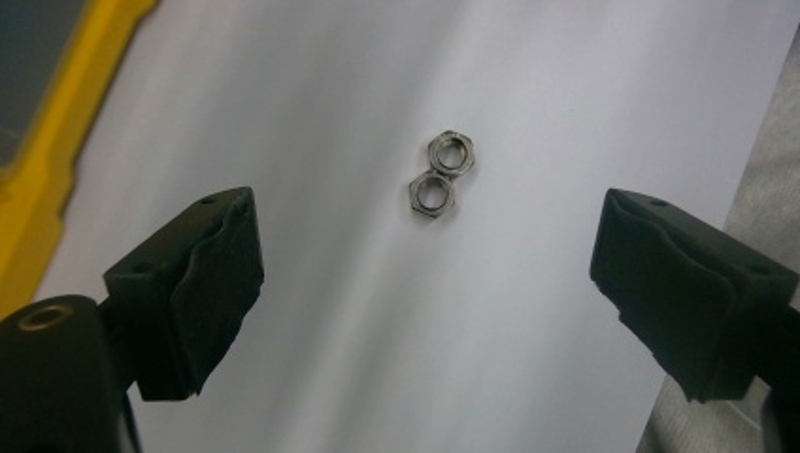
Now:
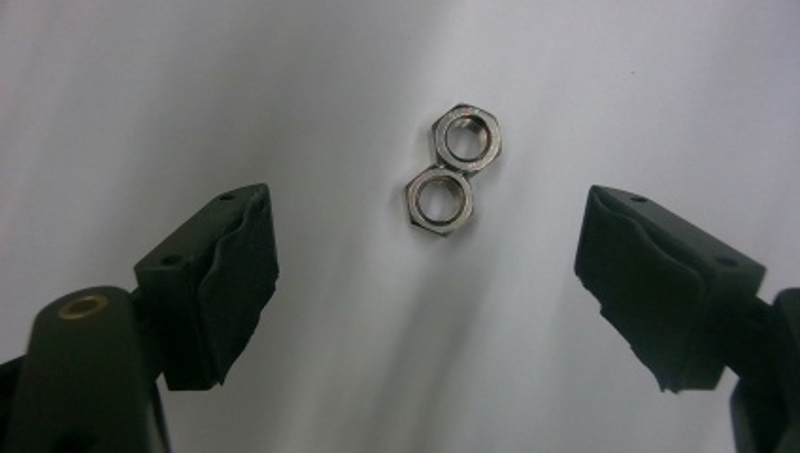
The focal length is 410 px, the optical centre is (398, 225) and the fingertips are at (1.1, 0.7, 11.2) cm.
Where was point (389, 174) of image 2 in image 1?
[399, 175]
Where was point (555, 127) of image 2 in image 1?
[514, 146]
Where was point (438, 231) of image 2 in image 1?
[431, 214]
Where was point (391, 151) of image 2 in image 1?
[400, 160]
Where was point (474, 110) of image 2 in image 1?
[456, 135]
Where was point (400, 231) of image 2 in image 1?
[406, 214]
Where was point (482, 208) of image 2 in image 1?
[462, 200]
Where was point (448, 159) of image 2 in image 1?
[438, 167]
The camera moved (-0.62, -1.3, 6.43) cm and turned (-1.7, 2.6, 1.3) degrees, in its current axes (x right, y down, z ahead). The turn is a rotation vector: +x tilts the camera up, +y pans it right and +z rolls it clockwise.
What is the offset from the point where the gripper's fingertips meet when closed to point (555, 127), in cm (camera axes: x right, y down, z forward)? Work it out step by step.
Match in image 1: (514, 146)
Lens distortion: small
Without the rotation = (514, 146) rotated by (1.7, -2.6, -1.3) degrees = (493, 132)
Shift in x = 493 - 555 = -62 px
Pixels from centre = 493 - 398 = 95 px
Depth = (focal length * move right - pixels from centre * move ahead) / shift = (410 * (-0.62) - 95 * 6.43) / (-62) = (-254.2 - 610.85) / (-62) = -865.05 / (-62) = 14.0 cm
Right of the camera = (x - centre x) * depth / focal length = (555 - 398) * 14.0 / 410 = 5.4 cm
Down from the camera = (y - centre y) * depth / focal length = (127 - 225) * 14.0 / 410 = -3.3 cm
Offset = (right, down, depth) - fingertips = (5.4, -3.3, 14.0) - (1.1, 0.7, 11.2) = (4.3, -4.0, 2.8) cm
If I closed now, would that point be between the fingertips? no
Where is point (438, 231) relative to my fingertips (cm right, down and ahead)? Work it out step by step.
Match in image 1: (431, 214)
Lens distortion: small
Without the rotation = (431, 214) rotated by (1.7, -2.6, -1.3) degrees = (412, 201)
Shift in y = 201 - 231 = -30 px
Pixels from centre = 201 - 225 = -24 px
Depth = (focal length * move down - pixels from centre * move ahead) / shift = (410 * (-1.3) - (-24) * 6.43) / (-30) = (-533 - (-154.32)) / (-30) = -378.68 / (-30) = 12.6 cm
Right of the camera = (x - centre x) * depth / focal length = (438 - 398) * 12.6 / 410 = 1.2 cm
Down from the camera = (y - centre y) * depth / focal length = (231 - 225) * 12.6 / 410 = 0.2 cm
Offset = (right, down, depth) - fingertips = (1.2, 0.2, 12.6) - (1.1, 0.7, 11.2) = (0.1, -0.5, 1.4) cm
If I closed now, would that point be between the fingertips? maybe
